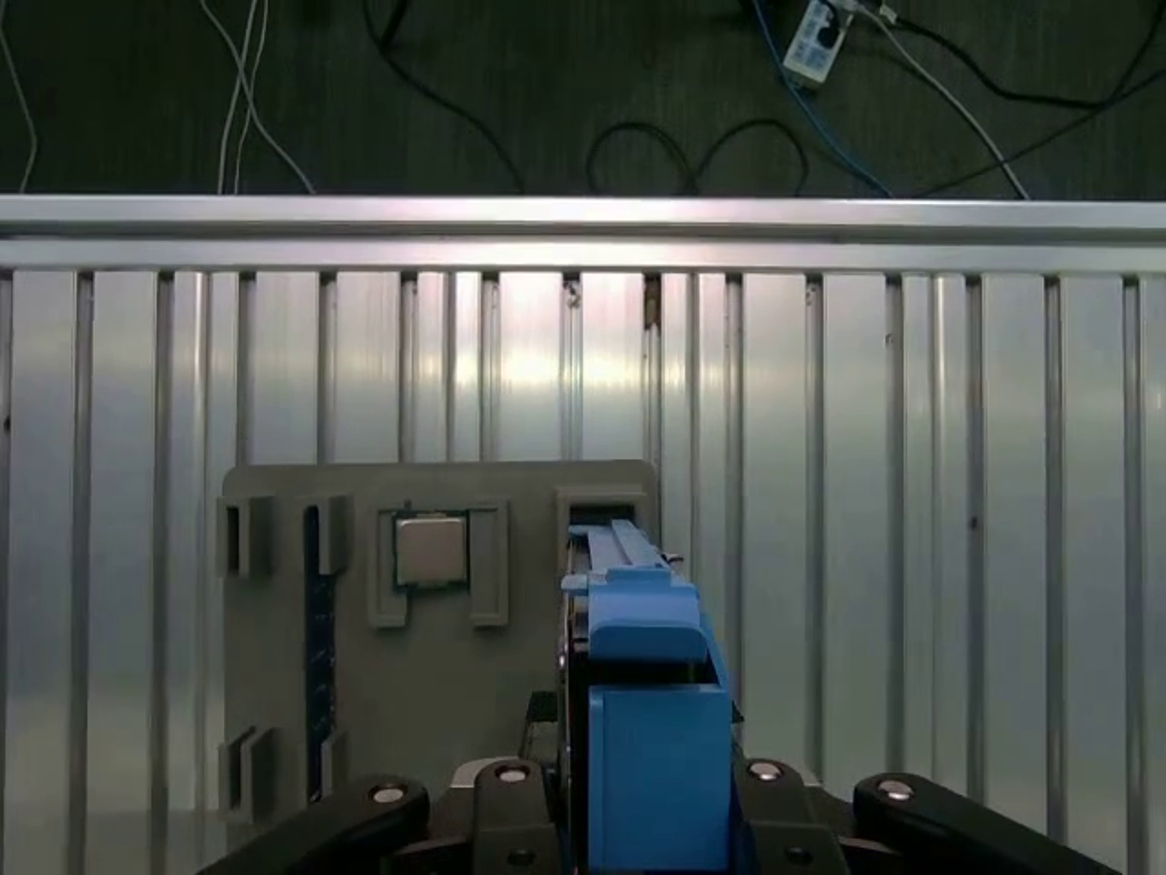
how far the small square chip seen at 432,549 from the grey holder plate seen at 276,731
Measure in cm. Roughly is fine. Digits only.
12
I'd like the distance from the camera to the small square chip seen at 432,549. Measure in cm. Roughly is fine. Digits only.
33
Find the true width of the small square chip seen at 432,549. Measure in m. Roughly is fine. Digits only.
0.03
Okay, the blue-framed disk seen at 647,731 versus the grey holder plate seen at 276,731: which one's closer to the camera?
blue-framed disk
